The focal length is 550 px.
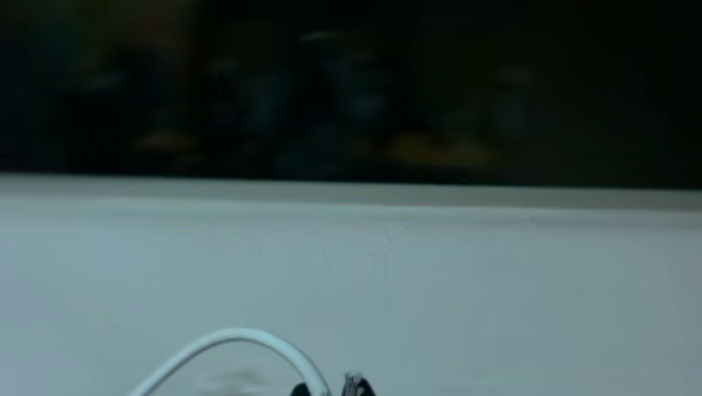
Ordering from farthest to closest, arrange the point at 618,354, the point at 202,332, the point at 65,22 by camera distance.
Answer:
1. the point at 618,354
2. the point at 202,332
3. the point at 65,22

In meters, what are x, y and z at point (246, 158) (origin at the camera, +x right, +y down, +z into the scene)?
(-0.110, -0.041, 0.571)

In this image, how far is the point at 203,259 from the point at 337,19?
27.5 centimetres

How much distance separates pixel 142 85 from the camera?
54.2 cm

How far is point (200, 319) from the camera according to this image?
0.573 metres

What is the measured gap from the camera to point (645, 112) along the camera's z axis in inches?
23.72

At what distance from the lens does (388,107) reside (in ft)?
1.887

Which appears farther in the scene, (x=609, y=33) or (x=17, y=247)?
(x=609, y=33)

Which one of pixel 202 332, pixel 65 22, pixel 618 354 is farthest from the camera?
pixel 618 354

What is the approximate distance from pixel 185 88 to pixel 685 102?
522 millimetres

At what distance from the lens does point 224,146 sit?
0.566 m

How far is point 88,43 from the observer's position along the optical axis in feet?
1.728

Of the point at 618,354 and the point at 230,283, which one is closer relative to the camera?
the point at 230,283

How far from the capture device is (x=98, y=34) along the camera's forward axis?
0.526 metres

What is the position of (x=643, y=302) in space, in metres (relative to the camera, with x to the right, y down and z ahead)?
(0.323, 0.116, 0.615)

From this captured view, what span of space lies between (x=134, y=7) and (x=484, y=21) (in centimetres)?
34.2

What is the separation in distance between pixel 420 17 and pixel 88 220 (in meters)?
0.387

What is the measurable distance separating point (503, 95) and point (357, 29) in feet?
0.542

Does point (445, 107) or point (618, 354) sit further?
point (618, 354)

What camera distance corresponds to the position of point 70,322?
0.561 metres

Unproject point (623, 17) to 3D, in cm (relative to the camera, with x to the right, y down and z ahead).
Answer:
(27.5, -18.1, 58.5)

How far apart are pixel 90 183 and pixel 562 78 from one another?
19.58 inches

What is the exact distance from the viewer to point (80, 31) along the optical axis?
523 millimetres
